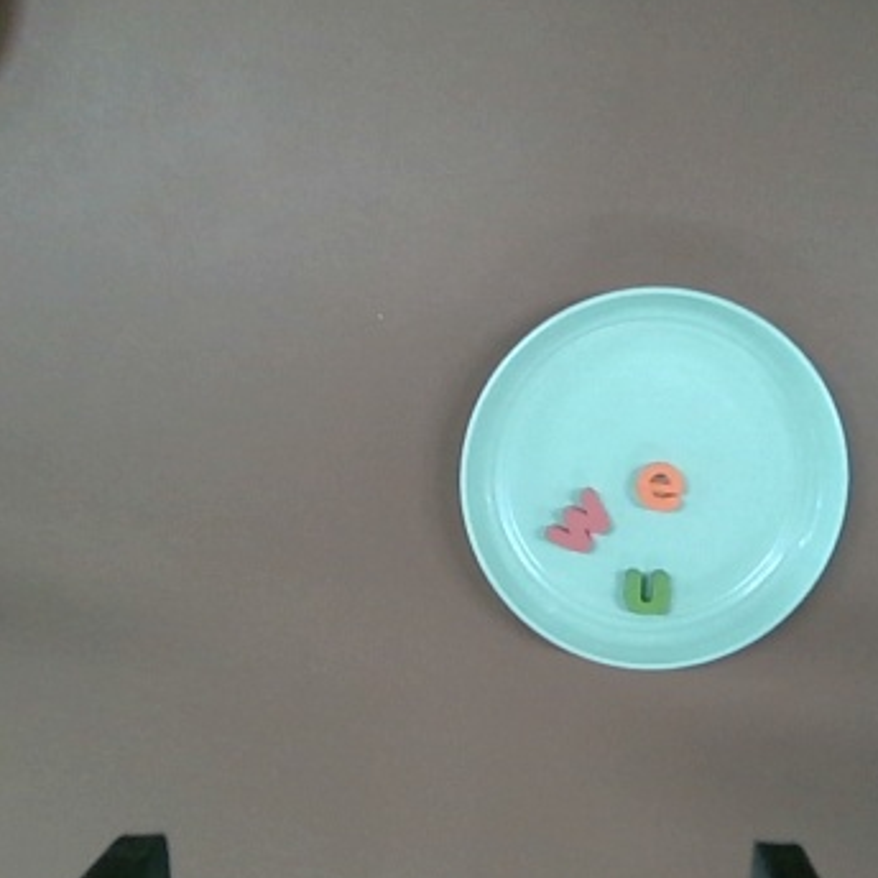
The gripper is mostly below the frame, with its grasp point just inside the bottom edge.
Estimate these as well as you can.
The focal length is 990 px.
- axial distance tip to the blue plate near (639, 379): 0.368 meters.
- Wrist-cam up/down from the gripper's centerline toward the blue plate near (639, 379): Up.
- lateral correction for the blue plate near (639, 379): 0.069 meters to the right.
